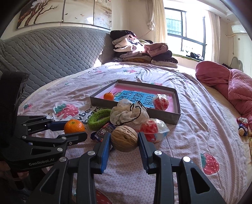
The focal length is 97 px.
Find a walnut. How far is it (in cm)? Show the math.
Position in the image: (124, 137)
Edge pixels: (122, 125), (126, 152)
Size in the image = √((126 − 122)² + (152 − 125)²) = 27 px
Actual size ≈ 3.2 cm
Depth = focal length × actual size / size in the image = 97 × 3.2 / 27 = 11.5 cm
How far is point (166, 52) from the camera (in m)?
1.07
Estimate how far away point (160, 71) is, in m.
0.76
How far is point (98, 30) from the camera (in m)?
1.05
